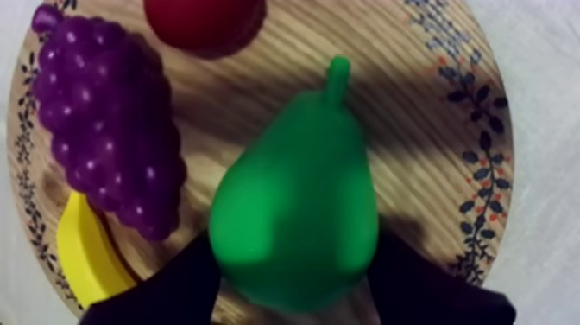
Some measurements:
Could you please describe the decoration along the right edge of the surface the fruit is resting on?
It is decorated with dark leafy vines and small reddish-orange dots.
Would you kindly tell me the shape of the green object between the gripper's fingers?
It is pear-shaped, with a wide rounded bottom that narrows towards a stem.
Checking: how far is the small red fruit at column 203, row 21 from my camera right now?
approx. 116mm
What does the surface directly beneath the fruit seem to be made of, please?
It seems to be made of wood.
How far from the camera would you say the round wooden board at column 415, row 130 is?
approx. 144mm
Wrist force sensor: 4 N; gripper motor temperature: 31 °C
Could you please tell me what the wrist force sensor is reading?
The wrist force sensor is reading 4 N.
What is the true 3D distance from the green pear at column 298, row 216 to the round wooden board at column 415, row 130?
approx. 75mm
